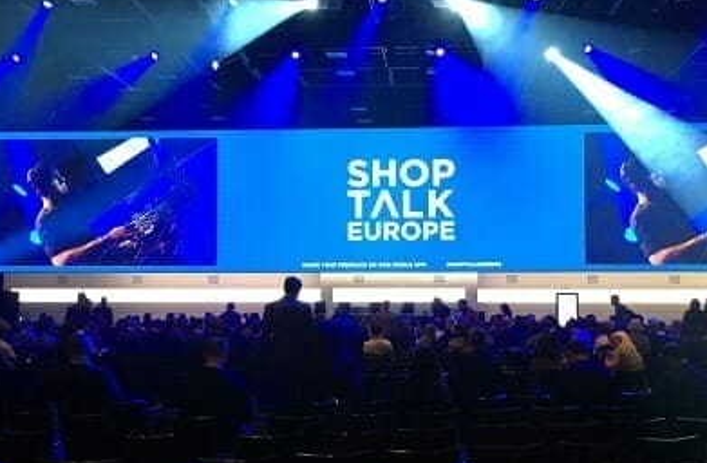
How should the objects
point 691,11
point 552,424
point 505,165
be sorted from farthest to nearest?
1. point 505,165
2. point 691,11
3. point 552,424

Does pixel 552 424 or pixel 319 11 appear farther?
pixel 319 11

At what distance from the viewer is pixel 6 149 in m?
21.9

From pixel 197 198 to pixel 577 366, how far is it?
1341 centimetres

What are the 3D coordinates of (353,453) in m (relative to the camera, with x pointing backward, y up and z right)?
(-6.62, -1.40, 0.00)

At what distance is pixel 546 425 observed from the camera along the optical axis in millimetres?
7407

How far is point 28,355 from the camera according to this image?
12.8 m

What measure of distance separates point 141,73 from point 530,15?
8723 millimetres

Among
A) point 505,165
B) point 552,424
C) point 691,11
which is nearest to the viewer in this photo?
point 552,424

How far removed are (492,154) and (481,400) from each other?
39.5ft

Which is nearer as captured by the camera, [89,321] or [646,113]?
[89,321]

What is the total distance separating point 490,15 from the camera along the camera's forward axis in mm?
18096

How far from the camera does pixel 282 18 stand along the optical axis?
18052 mm

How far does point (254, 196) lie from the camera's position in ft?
69.9

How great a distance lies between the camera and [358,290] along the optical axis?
70.3ft

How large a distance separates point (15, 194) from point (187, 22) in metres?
5.89

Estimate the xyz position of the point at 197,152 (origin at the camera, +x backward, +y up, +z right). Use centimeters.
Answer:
(-2147, 164, -321)

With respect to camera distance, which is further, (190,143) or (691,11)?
(190,143)

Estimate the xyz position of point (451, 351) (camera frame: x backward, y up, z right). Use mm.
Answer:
(-11613, -1342, 1097)

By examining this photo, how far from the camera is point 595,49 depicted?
2018 centimetres

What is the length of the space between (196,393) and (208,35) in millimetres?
11959

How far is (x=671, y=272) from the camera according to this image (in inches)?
810

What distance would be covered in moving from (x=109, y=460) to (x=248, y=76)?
1688 centimetres
